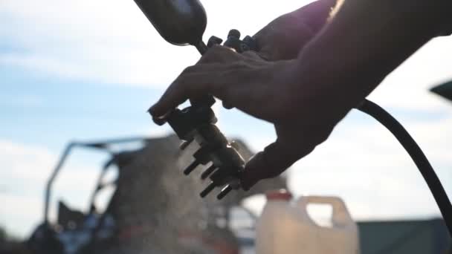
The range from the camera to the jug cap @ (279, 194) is 64.5 inches.
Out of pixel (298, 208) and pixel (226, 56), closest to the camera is pixel (226, 56).
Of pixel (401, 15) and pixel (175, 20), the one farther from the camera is pixel (175, 20).
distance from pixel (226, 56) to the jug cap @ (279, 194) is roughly 31.2 inches
